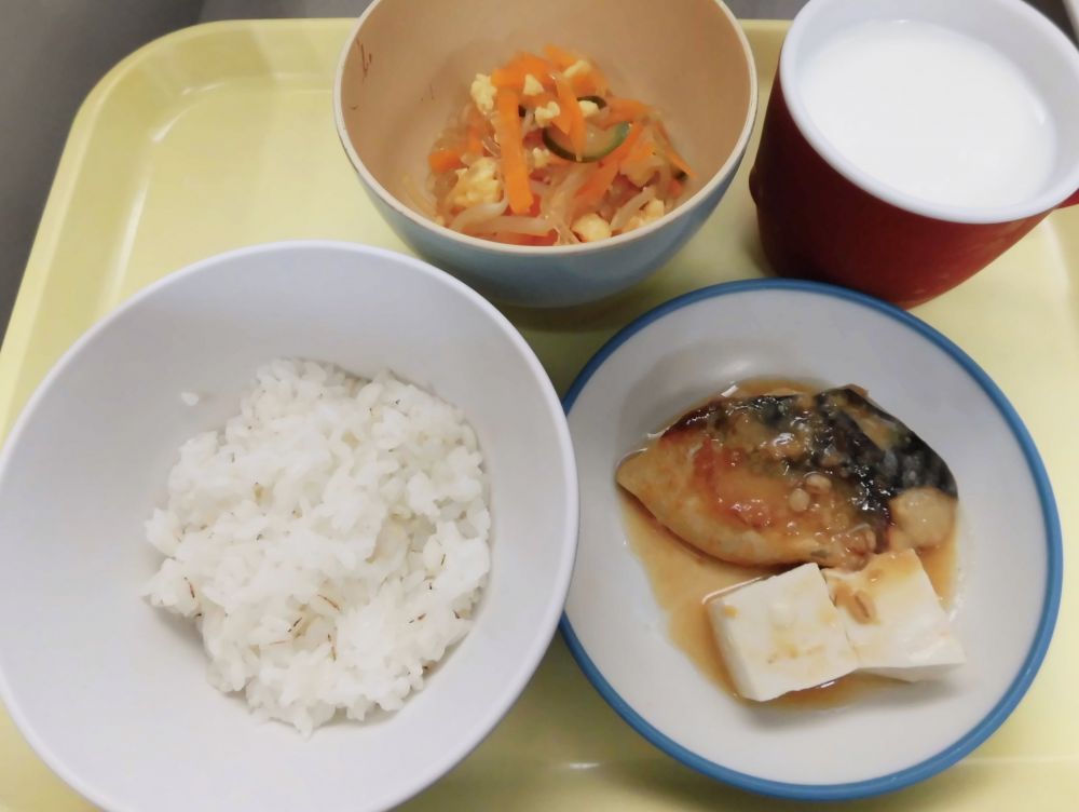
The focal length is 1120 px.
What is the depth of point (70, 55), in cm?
44.2
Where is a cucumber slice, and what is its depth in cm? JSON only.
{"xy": [591, 143], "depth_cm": 35.7}
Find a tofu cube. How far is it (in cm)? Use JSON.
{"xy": [781, 634], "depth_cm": 32.2}
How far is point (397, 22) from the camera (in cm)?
35.4
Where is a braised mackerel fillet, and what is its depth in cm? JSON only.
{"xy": [795, 481], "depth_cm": 34.9}
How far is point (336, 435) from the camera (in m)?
0.311
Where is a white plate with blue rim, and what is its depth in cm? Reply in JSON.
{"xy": [985, 539], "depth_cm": 34.4}
